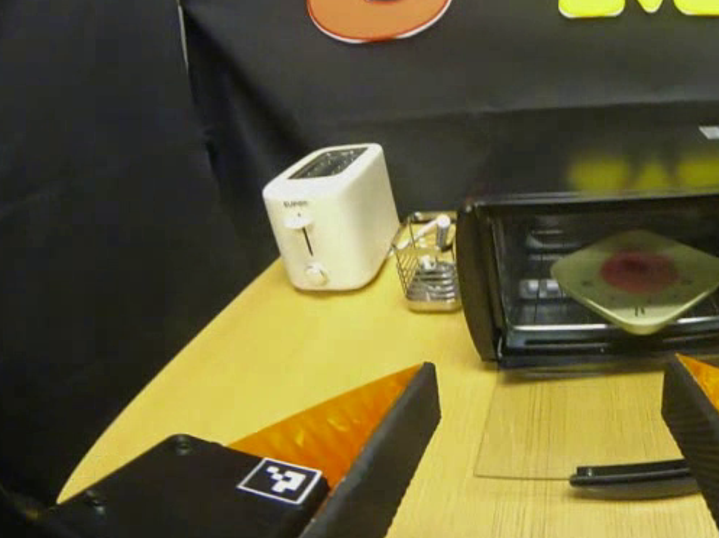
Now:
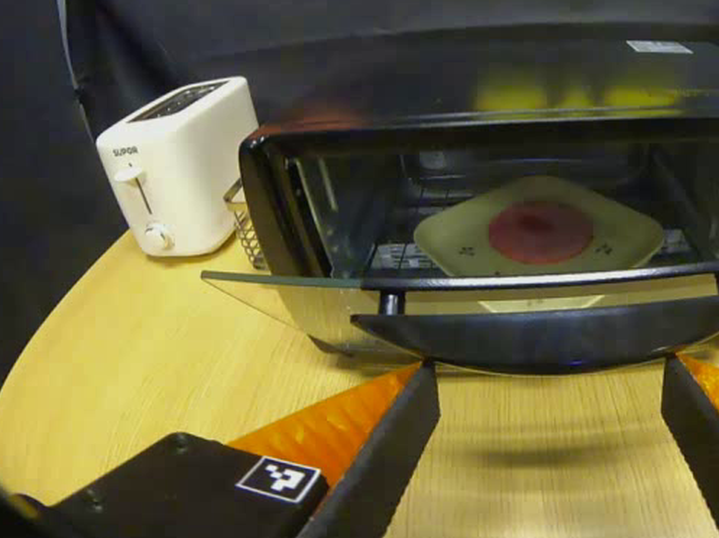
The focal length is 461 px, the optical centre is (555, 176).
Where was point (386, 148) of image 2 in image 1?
[560, 214]
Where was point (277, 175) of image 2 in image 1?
[481, 233]
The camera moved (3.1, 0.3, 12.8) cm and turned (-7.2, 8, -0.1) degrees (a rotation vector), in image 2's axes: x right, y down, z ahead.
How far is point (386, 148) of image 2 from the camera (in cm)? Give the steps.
In image 1: (560, 214)
Lens distortion: too large to triangulate
Estimated depth ≈ 18.8 cm
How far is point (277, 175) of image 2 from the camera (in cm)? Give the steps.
In image 1: (481, 233)
Lens distortion: too large to triangulate
Estimated depth ≈ 18.7 cm
